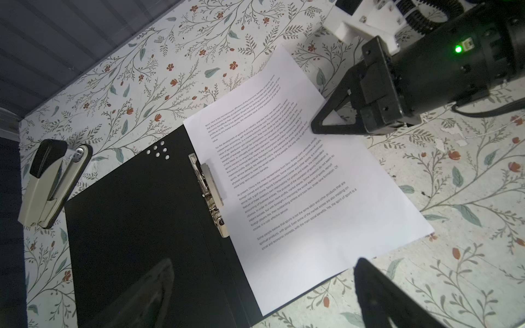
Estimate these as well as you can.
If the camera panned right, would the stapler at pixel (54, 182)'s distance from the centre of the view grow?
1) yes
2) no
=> 1) yes
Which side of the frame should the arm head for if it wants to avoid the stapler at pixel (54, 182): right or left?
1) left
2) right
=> 2) right
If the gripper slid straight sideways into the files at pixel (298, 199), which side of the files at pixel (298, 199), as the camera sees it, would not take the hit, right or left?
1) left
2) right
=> 2) right
